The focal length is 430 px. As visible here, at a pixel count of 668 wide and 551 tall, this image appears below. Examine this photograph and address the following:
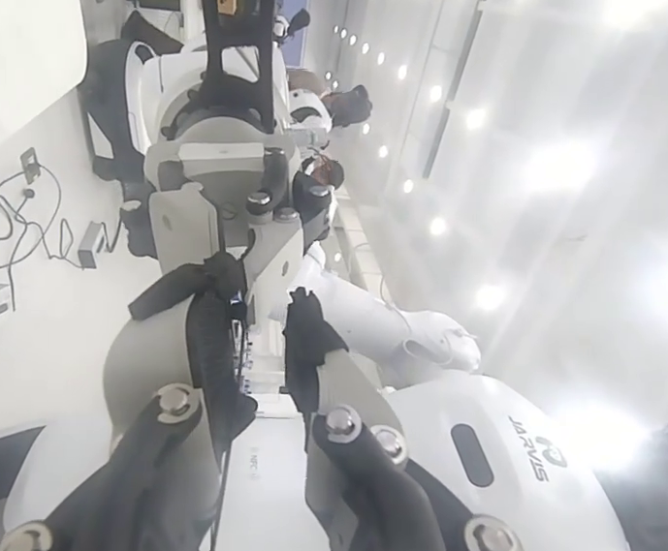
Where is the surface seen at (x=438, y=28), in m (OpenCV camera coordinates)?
(1.266, -3.155, 6.228)

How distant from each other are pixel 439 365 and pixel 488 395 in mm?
117

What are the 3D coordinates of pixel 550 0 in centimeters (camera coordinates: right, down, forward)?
(207.0, -269.1, 497.3)

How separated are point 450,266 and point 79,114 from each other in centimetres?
475.4

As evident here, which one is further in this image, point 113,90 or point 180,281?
point 113,90

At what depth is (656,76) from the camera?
13.677ft

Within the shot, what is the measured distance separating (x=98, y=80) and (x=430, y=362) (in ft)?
6.86

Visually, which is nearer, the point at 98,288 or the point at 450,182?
the point at 98,288

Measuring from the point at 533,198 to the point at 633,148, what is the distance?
90.9cm

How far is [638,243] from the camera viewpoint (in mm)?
4169

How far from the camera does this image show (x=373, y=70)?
6.95 meters

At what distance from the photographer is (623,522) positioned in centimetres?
51.8

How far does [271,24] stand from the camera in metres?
0.21

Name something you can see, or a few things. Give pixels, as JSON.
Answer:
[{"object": "zip tie", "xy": [225, 474]}]

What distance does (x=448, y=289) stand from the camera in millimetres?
5892

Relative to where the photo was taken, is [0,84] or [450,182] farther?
[450,182]

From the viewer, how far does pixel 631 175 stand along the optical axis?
13.956 feet

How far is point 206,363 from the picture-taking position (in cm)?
10.2
